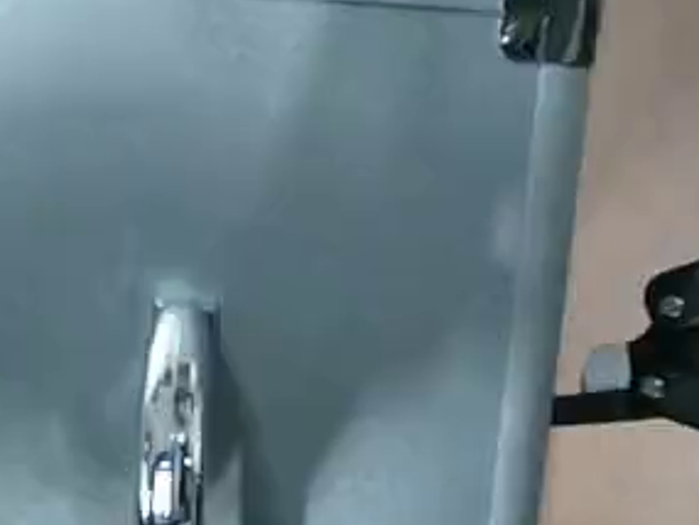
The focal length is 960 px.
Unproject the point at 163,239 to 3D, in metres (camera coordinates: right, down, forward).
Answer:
(-0.033, -0.004, 0.164)

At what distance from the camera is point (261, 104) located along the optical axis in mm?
162

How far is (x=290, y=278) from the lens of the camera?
0.169 m

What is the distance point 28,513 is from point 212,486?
34 millimetres

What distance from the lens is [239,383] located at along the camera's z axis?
168 mm

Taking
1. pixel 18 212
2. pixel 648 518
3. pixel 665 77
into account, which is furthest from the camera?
pixel 648 518

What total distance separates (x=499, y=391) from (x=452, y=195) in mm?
38

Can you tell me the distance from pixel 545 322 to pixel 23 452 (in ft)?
0.322

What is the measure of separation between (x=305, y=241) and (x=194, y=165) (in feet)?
0.077

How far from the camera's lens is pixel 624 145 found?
0.363 m

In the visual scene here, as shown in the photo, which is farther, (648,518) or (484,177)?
(648,518)

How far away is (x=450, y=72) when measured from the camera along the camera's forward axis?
0.165m

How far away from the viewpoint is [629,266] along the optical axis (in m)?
0.372

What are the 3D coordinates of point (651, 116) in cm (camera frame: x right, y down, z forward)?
(10.8, -5.3, 36.4)

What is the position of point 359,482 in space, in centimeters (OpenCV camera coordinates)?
(0.1, 4.1, 17.7)

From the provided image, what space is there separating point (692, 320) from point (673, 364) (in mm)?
11

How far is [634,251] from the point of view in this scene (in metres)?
0.371

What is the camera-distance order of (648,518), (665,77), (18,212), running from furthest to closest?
1. (648,518)
2. (665,77)
3. (18,212)

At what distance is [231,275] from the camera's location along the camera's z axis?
16.7 cm

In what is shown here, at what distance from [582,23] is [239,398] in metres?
0.087

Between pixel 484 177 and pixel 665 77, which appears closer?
pixel 484 177

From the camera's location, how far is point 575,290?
0.368 metres

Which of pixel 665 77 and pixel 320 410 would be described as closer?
pixel 320 410
